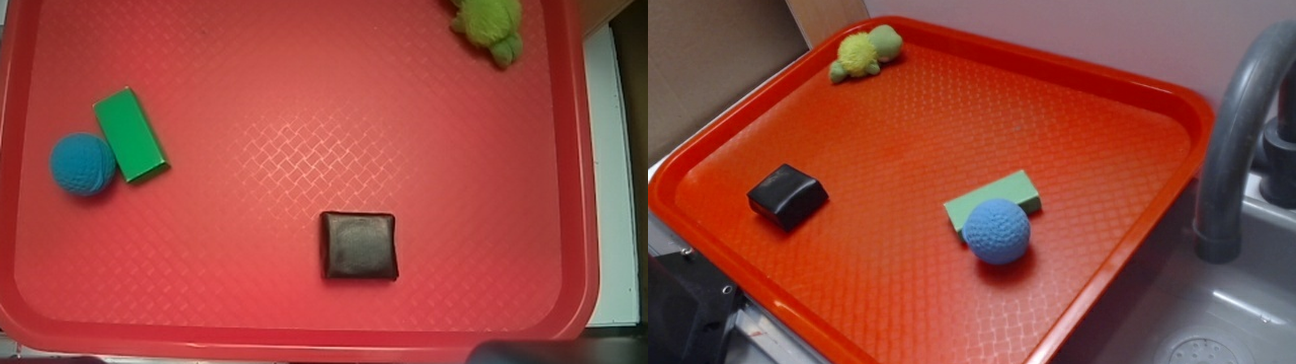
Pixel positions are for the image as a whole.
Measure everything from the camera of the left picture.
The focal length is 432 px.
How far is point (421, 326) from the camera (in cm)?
29.2
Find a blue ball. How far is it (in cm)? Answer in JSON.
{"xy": [83, 163], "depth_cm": 28.8}
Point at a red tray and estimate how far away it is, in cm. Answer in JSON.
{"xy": [273, 26], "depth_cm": 31.8}
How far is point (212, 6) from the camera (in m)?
0.321
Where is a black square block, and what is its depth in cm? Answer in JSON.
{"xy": [359, 245], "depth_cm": 28.5}
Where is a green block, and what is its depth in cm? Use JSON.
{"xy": [131, 136], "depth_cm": 30.0}
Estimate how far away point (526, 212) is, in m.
0.299
